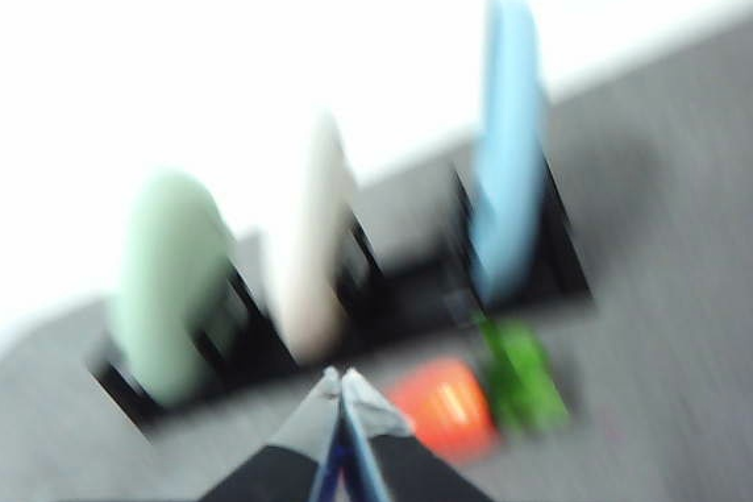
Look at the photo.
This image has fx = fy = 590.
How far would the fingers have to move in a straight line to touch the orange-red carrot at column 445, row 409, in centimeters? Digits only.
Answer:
21.6
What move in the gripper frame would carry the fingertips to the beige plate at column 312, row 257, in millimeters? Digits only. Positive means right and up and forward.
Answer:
-19, -59, 256
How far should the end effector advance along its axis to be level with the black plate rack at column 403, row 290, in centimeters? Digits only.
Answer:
37.8
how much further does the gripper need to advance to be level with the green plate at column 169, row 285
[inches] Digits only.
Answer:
11.4
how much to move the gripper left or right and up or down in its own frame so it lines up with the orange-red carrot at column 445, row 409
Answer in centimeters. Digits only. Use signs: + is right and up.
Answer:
5.9, -12.0
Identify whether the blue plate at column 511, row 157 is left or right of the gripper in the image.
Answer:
right
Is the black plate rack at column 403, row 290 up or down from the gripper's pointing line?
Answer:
down
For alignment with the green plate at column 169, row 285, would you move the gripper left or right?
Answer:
left
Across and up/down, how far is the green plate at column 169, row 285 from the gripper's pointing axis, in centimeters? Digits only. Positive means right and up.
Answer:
-12.6, -9.3
